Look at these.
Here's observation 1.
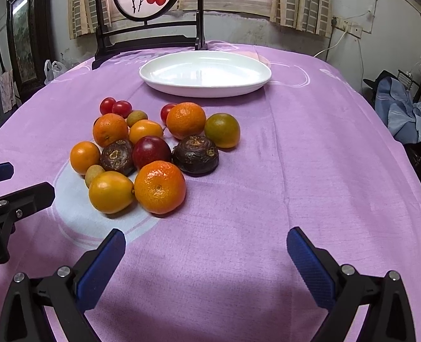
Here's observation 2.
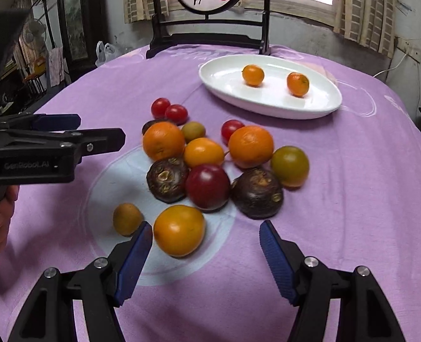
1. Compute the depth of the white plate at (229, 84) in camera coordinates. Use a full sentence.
The picture puts the white plate at (229, 84) at a depth of 323 mm.
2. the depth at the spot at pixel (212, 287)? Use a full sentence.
The scene depth at the spot at pixel (212, 287) is 123 mm.
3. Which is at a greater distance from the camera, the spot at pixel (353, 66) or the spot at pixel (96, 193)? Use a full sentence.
Comparing how far the spot at pixel (353, 66) and the spot at pixel (96, 193) are from the camera, the farther is the spot at pixel (353, 66).
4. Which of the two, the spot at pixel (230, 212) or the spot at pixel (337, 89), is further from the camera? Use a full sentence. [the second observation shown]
In terms of distance to the camera, between the spot at pixel (230, 212) and the spot at pixel (337, 89) the larger belongs to the spot at pixel (337, 89).
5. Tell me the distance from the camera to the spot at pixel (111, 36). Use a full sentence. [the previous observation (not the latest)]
The distance between the camera and the spot at pixel (111, 36) comes out to 961 mm.
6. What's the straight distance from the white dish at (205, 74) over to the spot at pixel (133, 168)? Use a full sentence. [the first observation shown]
The 3D distance between the white dish at (205, 74) and the spot at pixel (133, 168) comes to 271 mm.
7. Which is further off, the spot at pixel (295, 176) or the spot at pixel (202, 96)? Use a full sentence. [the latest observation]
Of the spot at pixel (295, 176) and the spot at pixel (202, 96), the one sitting further away is the spot at pixel (202, 96).
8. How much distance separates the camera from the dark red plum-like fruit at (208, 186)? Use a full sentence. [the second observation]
The distance between the camera and the dark red plum-like fruit at (208, 186) comes out to 150 mm.
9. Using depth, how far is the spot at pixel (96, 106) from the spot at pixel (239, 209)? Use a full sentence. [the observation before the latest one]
The Euclidean distance from the spot at pixel (96, 106) to the spot at pixel (239, 209) measures 298 mm.
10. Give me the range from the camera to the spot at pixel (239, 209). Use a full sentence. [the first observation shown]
The spot at pixel (239, 209) has a depth from the camera of 163 mm.
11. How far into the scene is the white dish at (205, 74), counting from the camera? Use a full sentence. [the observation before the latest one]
From where the picture was taken, the white dish at (205, 74) is about 363 mm away.
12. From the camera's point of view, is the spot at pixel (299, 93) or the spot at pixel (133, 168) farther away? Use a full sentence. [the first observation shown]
Between the spot at pixel (133, 168) and the spot at pixel (299, 93), the more distant from the lens is the spot at pixel (299, 93).
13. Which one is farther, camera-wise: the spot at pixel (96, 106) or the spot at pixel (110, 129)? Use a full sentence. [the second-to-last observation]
Between the spot at pixel (96, 106) and the spot at pixel (110, 129), the greater distance from the camera belongs to the spot at pixel (96, 106).
